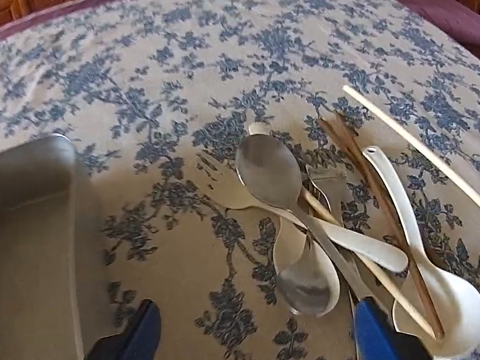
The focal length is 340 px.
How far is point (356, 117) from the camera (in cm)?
28.8
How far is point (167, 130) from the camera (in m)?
0.269
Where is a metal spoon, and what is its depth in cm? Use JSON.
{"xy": [267, 166], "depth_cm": 21.0}
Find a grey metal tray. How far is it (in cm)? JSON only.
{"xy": [10, 300], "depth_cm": 17.3}
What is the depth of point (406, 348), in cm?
7.9
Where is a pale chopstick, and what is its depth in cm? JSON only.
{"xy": [371, 106], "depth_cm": 29.7}
